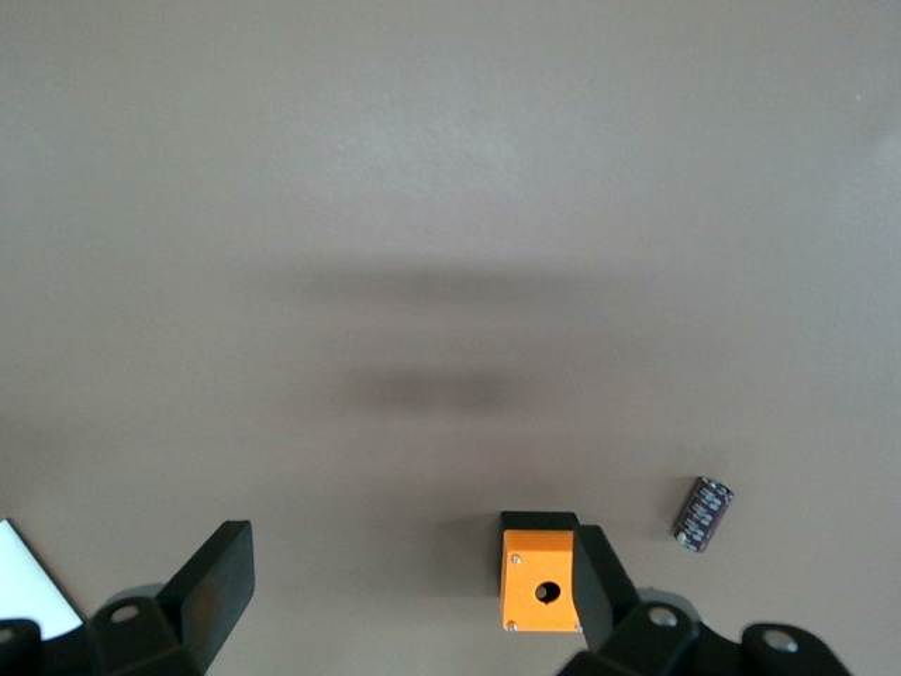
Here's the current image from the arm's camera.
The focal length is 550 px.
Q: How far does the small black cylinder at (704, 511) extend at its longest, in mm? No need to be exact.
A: 65
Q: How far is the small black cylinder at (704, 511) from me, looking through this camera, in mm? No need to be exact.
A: 484
